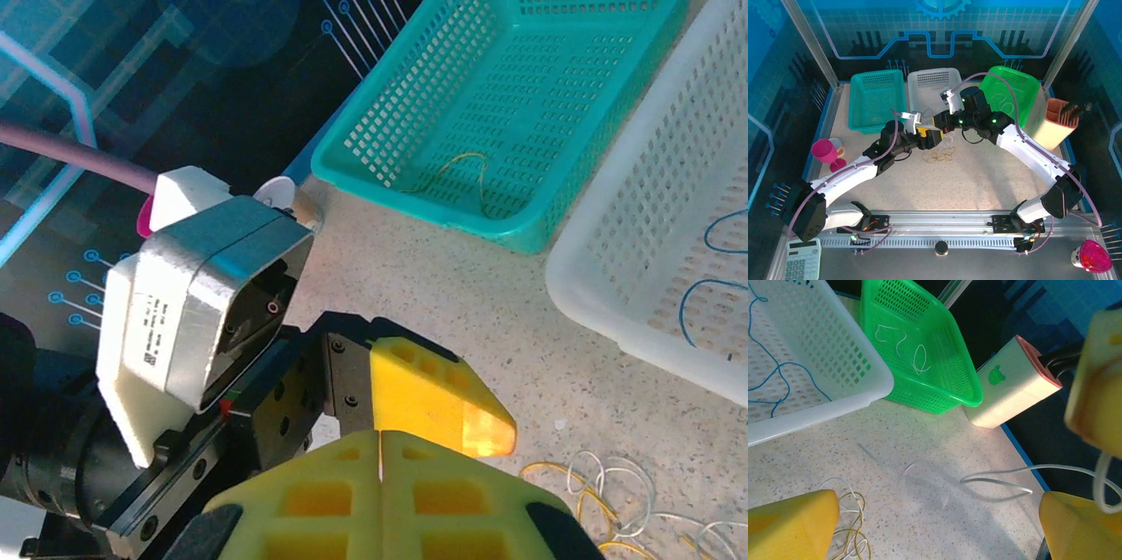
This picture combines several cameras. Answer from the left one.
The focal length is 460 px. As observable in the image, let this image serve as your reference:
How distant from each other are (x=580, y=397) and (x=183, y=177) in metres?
0.319

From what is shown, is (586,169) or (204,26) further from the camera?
(204,26)

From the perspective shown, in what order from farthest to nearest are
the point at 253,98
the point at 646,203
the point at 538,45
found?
the point at 253,98 → the point at 538,45 → the point at 646,203

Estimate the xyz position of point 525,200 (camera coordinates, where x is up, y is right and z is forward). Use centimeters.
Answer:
(8.1, 14.4, 43.8)

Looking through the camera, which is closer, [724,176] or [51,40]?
[724,176]

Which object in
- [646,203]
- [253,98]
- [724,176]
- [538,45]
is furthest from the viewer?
[253,98]

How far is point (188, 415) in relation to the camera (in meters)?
0.146

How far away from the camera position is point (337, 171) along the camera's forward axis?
0.444 meters

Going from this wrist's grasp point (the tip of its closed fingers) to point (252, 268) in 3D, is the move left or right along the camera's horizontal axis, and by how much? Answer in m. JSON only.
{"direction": "left", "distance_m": 0.029}

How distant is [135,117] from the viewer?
55.6cm

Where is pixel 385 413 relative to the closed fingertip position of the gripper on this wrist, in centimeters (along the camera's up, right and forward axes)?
(-1.7, 0.2, 9.1)

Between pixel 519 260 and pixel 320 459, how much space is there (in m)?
0.373

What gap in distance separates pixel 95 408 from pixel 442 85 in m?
0.501

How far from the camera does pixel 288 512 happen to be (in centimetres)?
7.0

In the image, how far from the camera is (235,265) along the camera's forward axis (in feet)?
0.328

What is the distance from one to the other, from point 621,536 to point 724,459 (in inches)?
3.18

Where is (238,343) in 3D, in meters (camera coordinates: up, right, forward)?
(-0.016, -0.037, 0.123)

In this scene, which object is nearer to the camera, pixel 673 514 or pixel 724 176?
pixel 673 514

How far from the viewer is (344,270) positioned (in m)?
0.528

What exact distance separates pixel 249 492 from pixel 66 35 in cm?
59.7

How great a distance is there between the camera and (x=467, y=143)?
515 millimetres

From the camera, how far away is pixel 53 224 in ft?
1.841

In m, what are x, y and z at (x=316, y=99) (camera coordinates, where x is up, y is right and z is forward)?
(0.276, -0.089, 0.679)

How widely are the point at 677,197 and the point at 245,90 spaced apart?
525 millimetres

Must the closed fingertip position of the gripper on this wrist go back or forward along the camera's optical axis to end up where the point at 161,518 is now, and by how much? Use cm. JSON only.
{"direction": "forward", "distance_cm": 2.8}

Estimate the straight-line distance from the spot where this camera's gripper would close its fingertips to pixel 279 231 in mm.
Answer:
60

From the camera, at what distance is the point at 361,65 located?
27.32 inches
